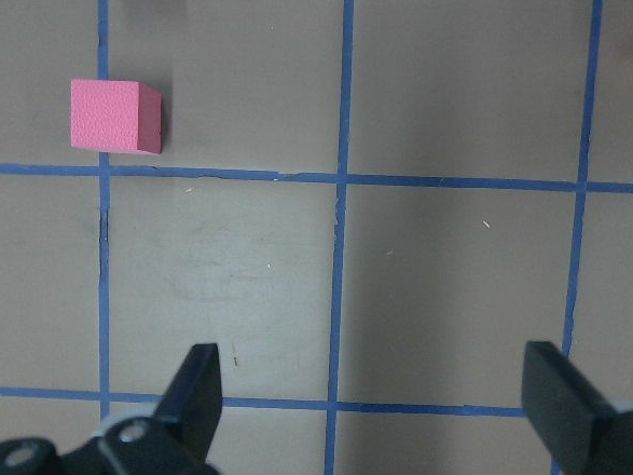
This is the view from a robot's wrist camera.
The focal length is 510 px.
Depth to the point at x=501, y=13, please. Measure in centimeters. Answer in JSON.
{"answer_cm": 47.8}
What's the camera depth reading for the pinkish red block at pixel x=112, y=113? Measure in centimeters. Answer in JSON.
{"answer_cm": 44.9}
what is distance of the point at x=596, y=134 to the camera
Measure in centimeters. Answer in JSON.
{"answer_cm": 48.8}
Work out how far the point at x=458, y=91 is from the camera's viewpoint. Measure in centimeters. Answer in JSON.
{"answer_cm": 48.9}
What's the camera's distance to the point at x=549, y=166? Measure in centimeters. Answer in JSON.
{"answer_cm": 49.3}
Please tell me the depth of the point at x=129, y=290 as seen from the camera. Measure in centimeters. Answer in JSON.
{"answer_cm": 52.8}
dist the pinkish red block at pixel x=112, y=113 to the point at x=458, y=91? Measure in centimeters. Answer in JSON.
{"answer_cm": 32.3}
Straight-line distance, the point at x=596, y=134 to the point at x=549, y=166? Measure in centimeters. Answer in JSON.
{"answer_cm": 5.6}
